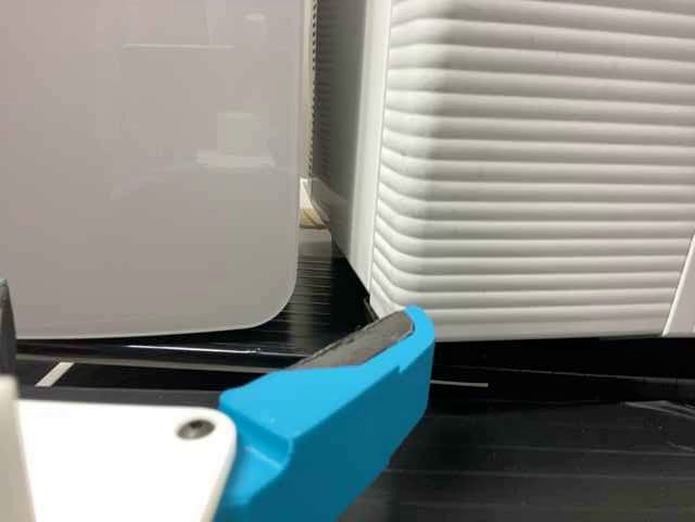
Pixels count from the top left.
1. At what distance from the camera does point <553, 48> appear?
about 169 mm
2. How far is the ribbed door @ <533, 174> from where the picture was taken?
about 185 mm
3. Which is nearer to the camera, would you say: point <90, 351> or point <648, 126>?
point <648, 126>
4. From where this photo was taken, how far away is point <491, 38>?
about 166 mm
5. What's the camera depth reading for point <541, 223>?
about 193 mm
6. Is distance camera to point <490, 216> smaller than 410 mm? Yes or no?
yes
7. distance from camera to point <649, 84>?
about 175 mm
